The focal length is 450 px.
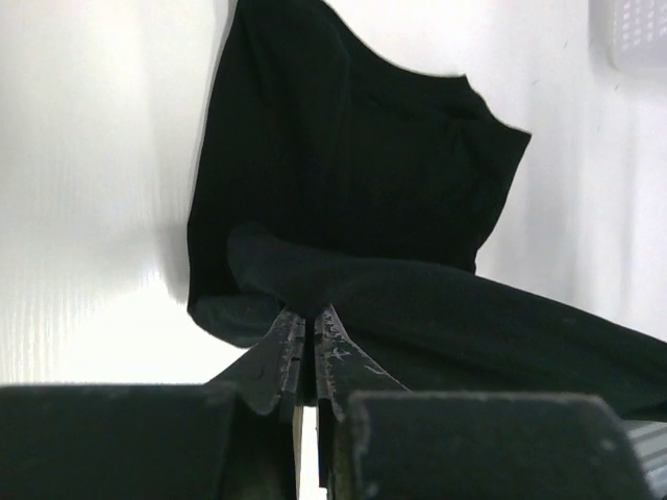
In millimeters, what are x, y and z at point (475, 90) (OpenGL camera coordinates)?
(130, 146, -416)

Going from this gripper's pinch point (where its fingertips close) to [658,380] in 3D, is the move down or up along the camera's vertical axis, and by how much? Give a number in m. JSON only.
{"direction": "down", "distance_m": 0.057}

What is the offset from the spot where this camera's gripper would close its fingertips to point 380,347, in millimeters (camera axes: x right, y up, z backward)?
(29, -23, -52)

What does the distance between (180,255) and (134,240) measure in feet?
0.103

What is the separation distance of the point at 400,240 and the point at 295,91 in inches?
5.89

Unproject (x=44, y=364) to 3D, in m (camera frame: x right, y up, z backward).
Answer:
(-0.180, -0.071, -0.268)

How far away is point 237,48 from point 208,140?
6.8 centimetres

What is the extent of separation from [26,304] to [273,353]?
0.240m

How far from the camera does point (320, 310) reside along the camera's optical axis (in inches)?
5.25

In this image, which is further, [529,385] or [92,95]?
[92,95]

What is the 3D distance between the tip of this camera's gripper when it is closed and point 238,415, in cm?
11.1

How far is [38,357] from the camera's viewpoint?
0.873 feet

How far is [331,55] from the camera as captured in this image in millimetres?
334

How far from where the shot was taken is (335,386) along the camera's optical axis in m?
0.078

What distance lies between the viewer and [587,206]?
19.72 inches

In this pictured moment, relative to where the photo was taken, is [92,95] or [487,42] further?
[487,42]

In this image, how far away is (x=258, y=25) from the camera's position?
1.031 ft

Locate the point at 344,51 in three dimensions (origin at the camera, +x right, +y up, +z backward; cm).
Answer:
(0.8, 15.1, -34.3)

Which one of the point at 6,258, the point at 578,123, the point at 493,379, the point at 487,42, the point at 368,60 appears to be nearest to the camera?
the point at 493,379

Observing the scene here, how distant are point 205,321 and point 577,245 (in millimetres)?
409

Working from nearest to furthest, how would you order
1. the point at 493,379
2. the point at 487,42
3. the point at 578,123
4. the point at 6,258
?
the point at 493,379 < the point at 6,258 < the point at 487,42 < the point at 578,123

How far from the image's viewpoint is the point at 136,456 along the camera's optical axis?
30 mm

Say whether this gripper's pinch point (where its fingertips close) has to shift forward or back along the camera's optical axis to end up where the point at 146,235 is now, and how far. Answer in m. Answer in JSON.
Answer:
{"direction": "forward", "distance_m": 0.143}

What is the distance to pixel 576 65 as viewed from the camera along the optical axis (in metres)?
0.479

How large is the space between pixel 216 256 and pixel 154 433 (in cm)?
28.4

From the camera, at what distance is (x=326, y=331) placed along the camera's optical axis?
0.112m

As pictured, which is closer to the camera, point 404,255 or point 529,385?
point 529,385
